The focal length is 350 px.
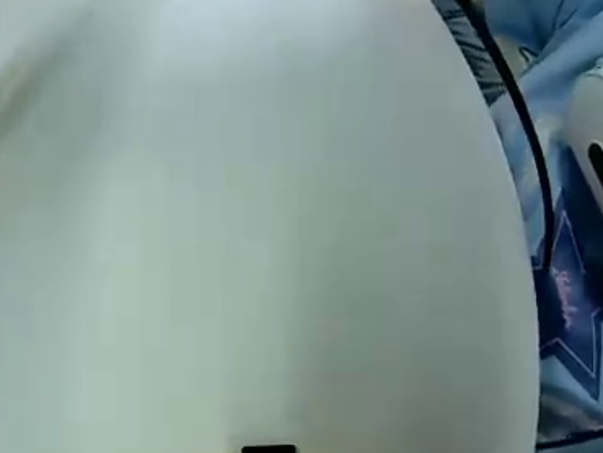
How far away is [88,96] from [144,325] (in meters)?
0.14

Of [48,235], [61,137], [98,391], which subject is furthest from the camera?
[61,137]

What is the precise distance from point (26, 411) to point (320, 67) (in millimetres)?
237

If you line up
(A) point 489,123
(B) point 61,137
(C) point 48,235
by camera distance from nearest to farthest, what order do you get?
(C) point 48,235, (B) point 61,137, (A) point 489,123

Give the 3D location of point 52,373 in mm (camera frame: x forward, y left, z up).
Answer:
(105, 102, -55)

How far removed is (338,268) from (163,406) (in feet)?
0.30

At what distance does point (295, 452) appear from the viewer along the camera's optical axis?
0.11 metres

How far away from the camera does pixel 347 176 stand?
0.543 feet

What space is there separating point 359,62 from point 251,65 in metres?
0.07

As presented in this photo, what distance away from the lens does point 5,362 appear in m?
0.10

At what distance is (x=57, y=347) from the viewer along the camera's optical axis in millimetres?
110

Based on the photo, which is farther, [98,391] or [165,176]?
[165,176]

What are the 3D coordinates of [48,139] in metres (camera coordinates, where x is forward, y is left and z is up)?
(0.149, 0.134, 0.058)

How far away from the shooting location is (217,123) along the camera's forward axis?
0.17 meters

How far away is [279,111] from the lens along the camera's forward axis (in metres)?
0.18

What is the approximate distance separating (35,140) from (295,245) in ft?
0.51

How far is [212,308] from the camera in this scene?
0.422ft

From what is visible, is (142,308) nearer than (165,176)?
Yes

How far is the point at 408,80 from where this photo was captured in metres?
0.21

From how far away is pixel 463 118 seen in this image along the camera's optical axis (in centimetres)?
20.6

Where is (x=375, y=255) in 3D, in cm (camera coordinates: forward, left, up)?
(15.1, -3.3, -1.2)

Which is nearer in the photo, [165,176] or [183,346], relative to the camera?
[183,346]

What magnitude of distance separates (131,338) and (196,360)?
0.03 metres
